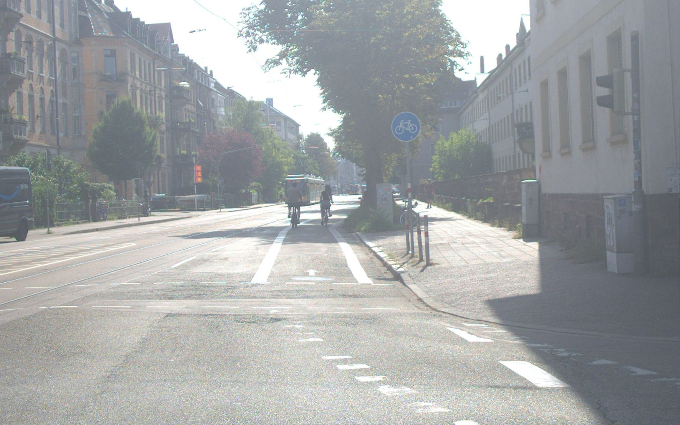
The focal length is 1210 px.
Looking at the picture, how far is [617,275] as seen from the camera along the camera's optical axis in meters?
16.9

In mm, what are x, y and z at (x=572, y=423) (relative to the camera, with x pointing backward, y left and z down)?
(-7561, -1466, 1334)

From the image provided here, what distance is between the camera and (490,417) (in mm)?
7580

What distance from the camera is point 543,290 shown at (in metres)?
16.3

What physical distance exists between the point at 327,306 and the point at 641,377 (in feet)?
22.2

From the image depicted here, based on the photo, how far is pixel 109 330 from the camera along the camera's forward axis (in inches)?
506

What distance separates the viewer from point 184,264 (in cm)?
2483

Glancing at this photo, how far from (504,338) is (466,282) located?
6531 millimetres

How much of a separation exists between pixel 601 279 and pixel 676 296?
2.41 metres

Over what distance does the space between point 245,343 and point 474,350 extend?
7.54 feet

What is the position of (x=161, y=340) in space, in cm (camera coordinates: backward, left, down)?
(-1218, 177, 132)

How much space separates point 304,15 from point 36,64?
23970mm

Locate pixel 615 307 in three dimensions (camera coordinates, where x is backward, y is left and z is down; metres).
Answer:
(-14.15, -3.24, 1.15)

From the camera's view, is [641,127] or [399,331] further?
[641,127]

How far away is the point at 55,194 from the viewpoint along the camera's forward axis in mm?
58429

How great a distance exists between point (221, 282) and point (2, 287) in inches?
145

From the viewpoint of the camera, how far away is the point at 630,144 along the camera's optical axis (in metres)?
18.3

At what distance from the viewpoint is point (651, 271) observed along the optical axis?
1634cm

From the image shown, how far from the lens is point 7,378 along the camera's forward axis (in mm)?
9553

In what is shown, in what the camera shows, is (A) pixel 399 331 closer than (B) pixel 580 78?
Yes

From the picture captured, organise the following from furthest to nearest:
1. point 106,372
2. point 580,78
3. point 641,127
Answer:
point 580,78
point 641,127
point 106,372

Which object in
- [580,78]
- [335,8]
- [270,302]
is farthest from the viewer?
[335,8]

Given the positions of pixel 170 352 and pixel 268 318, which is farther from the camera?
pixel 268 318
